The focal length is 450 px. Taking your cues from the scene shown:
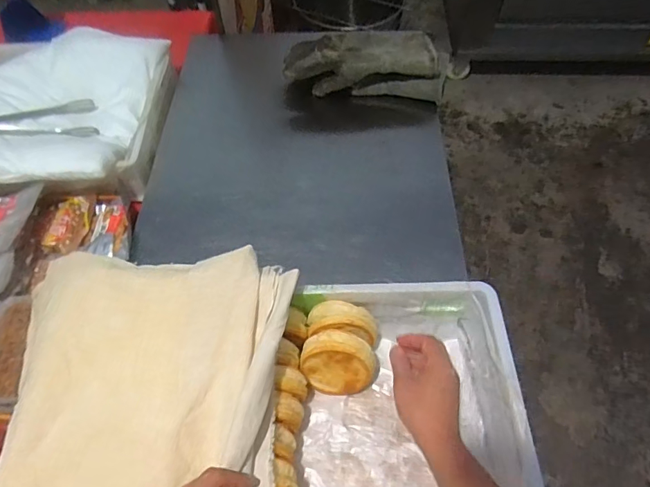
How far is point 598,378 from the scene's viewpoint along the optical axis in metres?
1.488

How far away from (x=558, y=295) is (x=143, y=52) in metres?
1.547

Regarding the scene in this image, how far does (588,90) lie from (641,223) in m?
0.792

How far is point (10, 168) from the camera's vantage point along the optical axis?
2.802ft

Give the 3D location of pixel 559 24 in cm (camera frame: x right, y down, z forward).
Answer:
(108.5, -101.3, 210.0)

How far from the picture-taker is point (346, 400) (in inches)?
25.83

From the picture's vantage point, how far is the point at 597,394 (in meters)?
1.462

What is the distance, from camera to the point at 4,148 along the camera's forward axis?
86.8cm

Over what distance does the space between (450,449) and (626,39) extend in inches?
92.37

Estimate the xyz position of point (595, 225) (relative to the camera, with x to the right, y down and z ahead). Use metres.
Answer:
(1.077, -0.070, 1.807)

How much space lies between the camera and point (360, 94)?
98.2cm

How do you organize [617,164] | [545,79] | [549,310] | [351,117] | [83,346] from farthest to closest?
[545,79] > [617,164] > [549,310] > [351,117] > [83,346]

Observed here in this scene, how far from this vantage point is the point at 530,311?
5.369 feet

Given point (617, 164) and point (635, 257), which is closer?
point (635, 257)

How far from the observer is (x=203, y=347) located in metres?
0.582

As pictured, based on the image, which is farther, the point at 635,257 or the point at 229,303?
the point at 635,257

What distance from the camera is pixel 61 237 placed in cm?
87.6

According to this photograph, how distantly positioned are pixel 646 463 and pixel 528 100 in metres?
1.566

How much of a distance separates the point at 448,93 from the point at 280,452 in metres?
1.992

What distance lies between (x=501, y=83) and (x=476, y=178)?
59.2 cm

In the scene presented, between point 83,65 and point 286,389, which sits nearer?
point 286,389

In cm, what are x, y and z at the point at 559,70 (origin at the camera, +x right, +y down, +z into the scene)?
(116.0, -85.4, 224.5)

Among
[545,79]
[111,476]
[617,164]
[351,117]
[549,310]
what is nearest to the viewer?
[111,476]
